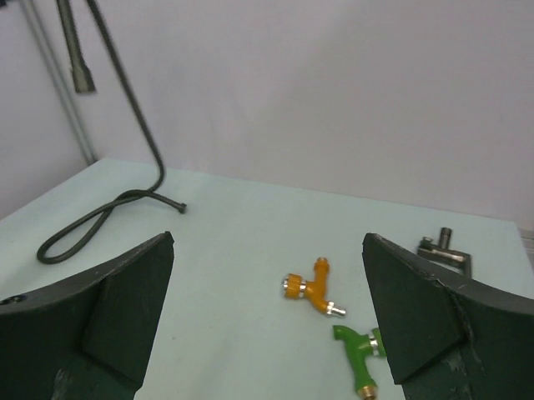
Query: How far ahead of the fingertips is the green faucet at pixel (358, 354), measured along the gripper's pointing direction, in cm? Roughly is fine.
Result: 3 cm.
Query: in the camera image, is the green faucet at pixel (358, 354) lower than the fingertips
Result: Yes.
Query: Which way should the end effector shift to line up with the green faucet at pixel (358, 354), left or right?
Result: Right.
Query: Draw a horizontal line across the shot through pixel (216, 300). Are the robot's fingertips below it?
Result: No.
